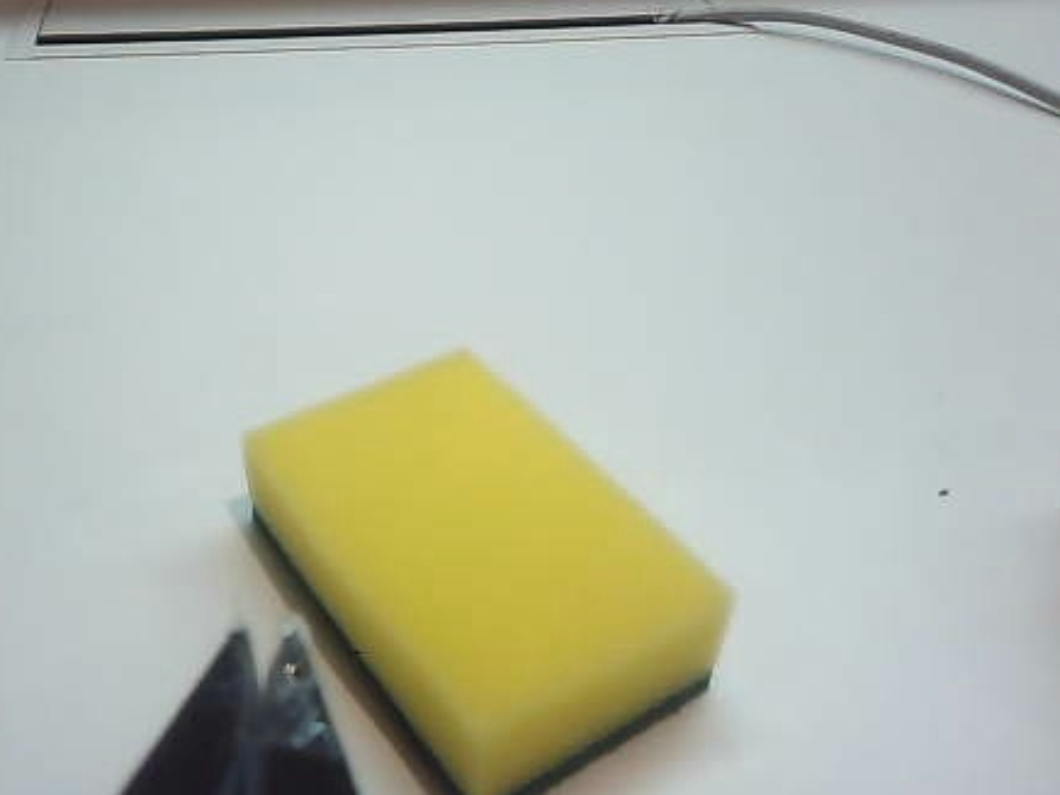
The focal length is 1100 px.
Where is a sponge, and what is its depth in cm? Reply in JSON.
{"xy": [531, 618], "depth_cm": 23.8}
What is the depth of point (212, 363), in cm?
35.8
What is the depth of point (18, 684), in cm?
25.8
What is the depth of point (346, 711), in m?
0.254
